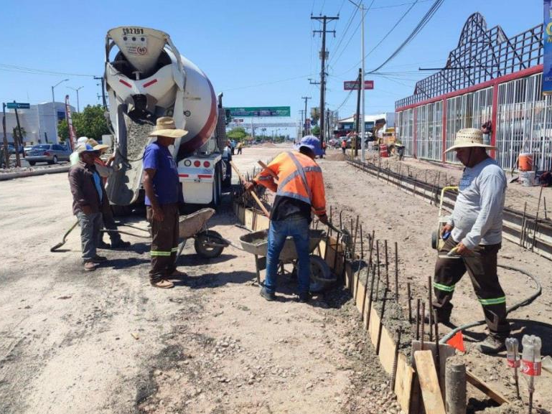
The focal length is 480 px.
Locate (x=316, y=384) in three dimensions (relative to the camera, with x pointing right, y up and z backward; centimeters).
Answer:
(28, -119, -322)

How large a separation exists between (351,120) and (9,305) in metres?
73.2

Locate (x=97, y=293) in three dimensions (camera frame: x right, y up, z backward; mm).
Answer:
(-1888, -911, -5132)

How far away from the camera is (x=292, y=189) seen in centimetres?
453

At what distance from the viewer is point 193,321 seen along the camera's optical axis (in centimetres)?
430

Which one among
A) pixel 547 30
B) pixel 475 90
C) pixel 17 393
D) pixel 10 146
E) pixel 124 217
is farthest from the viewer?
pixel 10 146

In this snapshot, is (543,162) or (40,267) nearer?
(40,267)

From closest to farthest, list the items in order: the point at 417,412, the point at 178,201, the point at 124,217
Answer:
the point at 417,412
the point at 178,201
the point at 124,217

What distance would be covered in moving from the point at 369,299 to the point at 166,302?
6.88 ft

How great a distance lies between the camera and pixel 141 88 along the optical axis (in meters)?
8.43

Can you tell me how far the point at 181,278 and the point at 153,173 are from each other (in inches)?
49.1

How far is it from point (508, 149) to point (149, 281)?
14.8 m

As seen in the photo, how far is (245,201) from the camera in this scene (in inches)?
338

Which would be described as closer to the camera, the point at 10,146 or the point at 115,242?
the point at 115,242

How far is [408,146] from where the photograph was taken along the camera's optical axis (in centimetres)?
3163

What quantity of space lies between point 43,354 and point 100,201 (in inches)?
129

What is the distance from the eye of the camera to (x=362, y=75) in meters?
28.9

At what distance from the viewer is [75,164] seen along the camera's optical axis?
6392mm

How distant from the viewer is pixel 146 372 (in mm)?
3396

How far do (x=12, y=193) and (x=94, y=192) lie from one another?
1005 centimetres

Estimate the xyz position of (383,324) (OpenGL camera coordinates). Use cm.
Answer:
(78, -86, -346)

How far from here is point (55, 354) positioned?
372 cm

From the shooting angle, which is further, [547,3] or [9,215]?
[9,215]
